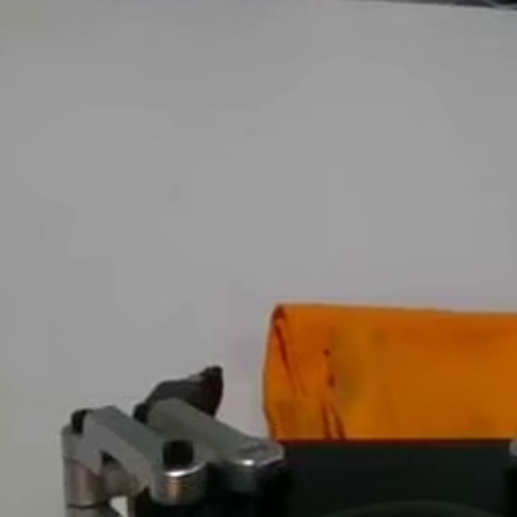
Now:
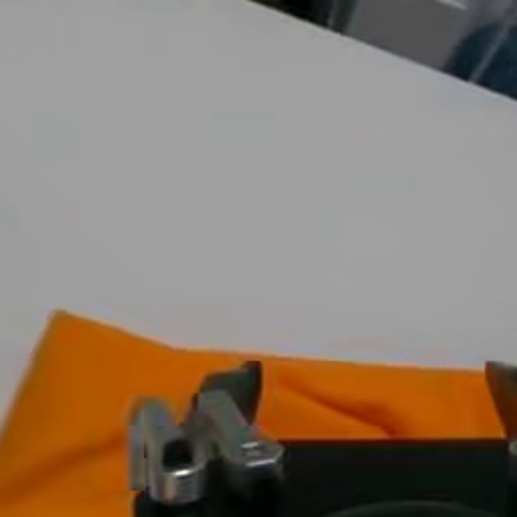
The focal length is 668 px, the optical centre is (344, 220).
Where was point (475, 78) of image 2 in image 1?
hidden
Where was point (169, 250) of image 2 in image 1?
[216, 182]
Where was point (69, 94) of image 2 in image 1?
[72, 89]
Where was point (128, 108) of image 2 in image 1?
[132, 88]
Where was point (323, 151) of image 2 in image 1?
[327, 80]
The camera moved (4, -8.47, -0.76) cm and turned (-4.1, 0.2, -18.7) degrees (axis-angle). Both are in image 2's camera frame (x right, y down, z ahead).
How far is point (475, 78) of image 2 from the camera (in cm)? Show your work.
Match in image 1: hidden, so can't triangulate
Depth: about 183.2 cm
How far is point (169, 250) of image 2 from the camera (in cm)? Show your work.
Match in image 1: (216, 182)
Lens distortion: small
Without the rotation = (216, 182) rotated by (4.1, -0.2, 18.7) degrees = (239, 95)
Shift in y = 95 - 250 = -155 px
Pixels from centre = 95 - 220 = -125 px
Depth = (focal length * move down - pixels from centre * move ahead) / shift = (668 * (-8.47) - (-125) * (-0.76)) / (-155) = (-5657.96 - 95) / (-155) = -5752.96 / (-155) = 37.1 cm
